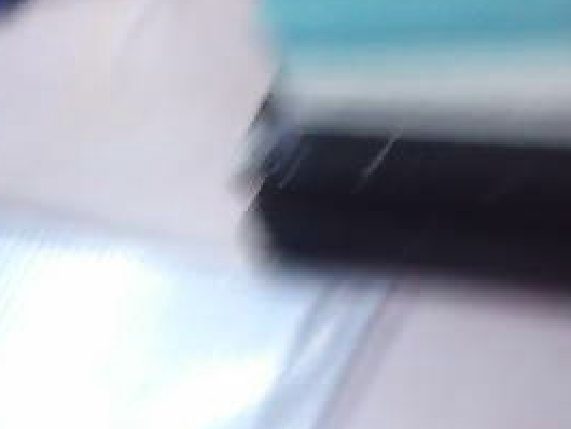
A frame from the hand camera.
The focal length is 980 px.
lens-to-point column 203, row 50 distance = 49.1 centimeters
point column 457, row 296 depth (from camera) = 34.1 centimeters
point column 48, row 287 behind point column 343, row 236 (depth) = 7.0 centimeters
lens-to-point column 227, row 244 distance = 40.0 centimeters
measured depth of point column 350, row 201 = 34.9 centimeters
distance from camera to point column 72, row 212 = 45.2 centimeters
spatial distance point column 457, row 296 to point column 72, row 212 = 19.5 centimeters
